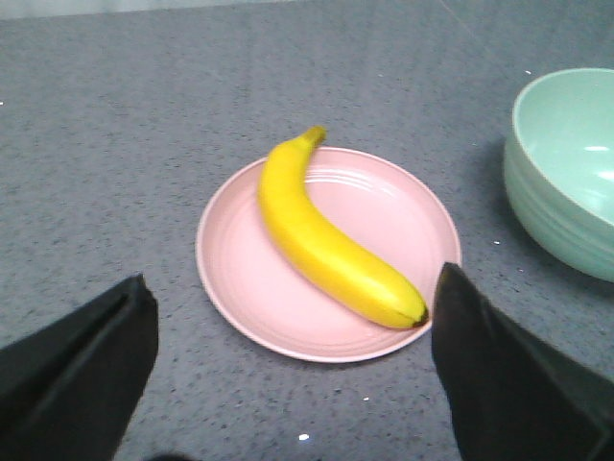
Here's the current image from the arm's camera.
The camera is 30.4 cm above the work surface.
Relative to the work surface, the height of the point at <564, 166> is 1.9 cm.
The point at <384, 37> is 0.0 cm above the work surface.
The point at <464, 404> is 20.7 cm above the work surface.
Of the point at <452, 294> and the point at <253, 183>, the point at <253, 183> is lower.
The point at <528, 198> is 6.9 cm above the work surface.
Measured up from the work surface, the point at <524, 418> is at 22.5 cm.
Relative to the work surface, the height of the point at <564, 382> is 23.6 cm.
